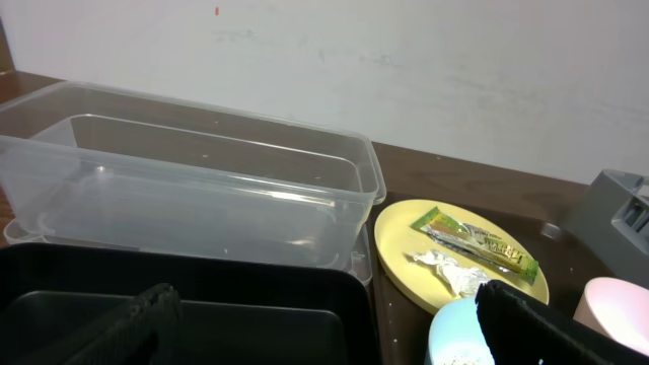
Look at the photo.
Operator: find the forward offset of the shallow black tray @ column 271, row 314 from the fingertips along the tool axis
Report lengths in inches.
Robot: approximately 5 inches
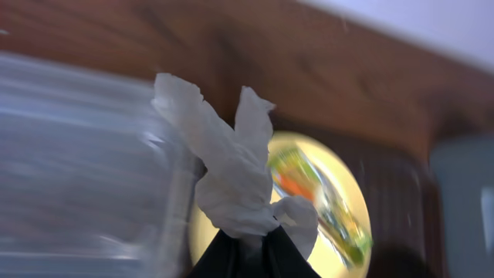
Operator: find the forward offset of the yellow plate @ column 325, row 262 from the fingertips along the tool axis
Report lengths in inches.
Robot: approximately 4 inches
